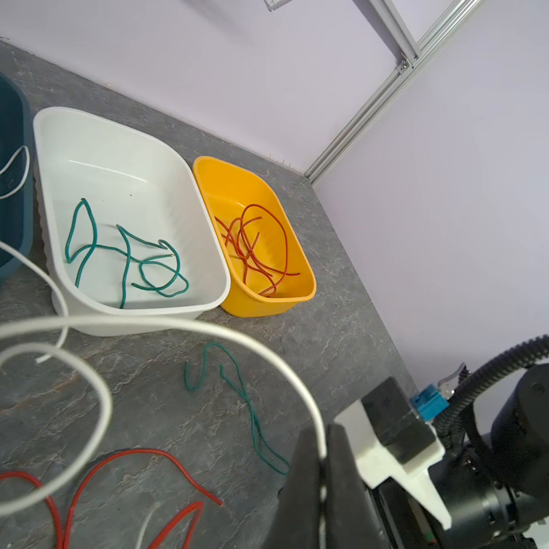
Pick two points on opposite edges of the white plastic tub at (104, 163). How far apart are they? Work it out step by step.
Actual size: about 17.3 cm
Edges: (41, 220), (203, 205)
Size in pixels = sqrt((203 - 41)^2 + (220 - 205)^2) = 163 px
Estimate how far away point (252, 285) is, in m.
0.48
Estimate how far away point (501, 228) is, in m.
0.65
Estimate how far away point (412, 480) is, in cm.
17.5
